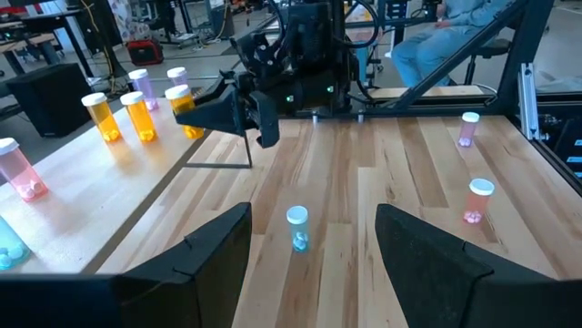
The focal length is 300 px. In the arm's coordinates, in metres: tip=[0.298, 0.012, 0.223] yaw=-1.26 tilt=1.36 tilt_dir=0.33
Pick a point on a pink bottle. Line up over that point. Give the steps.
Pink bottle: at (19, 173)
Going straight down, the gripper lands: below the picture
Offset right in the picture ≈ -0.294 m
Offset up in the picture ≈ 0.162 m
Picture right, in the arm's axes = (cos(yaw), sin(yaw)) = (cos(-1.26), sin(-1.26)) = (0.306, -0.952)
Picture up, in the arm's axes = (-sin(yaw), cos(yaw)) = (0.952, 0.306)
Move = offset right × picture right + offset up × picture up = -0.294 × (0.306, -0.952) + 0.162 × (0.952, 0.306) = (0.064, 0.329) m
Goal = tip + move = (0.298, 0.012) + (0.064, 0.329) = (0.362, 0.341) m
Distance to move = √(0.064² + 0.329²) = 0.335 m
Already lined up (within 0.02 m)? 0.335 ≥ 0.02, so no
